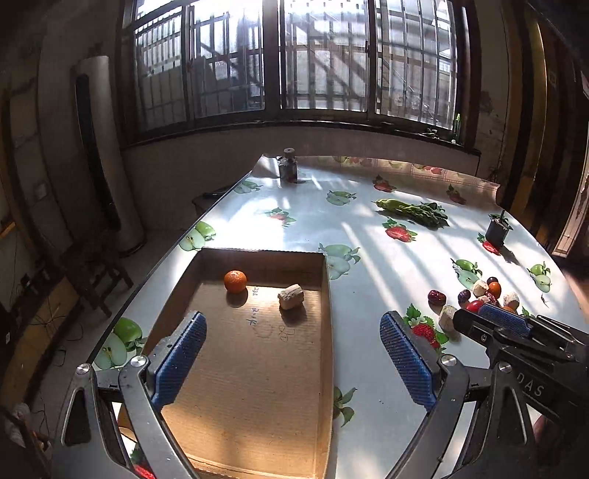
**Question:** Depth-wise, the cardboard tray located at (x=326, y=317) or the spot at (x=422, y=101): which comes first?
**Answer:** The cardboard tray located at (x=326, y=317)

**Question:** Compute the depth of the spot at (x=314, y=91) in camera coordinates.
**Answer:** 1.18 m

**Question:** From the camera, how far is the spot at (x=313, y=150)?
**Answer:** 1.26 m

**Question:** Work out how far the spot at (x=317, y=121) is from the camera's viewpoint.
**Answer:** 1.19 m

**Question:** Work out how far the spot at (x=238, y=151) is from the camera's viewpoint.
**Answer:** 1.34 m

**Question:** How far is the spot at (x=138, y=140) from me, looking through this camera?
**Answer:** 1.45 m

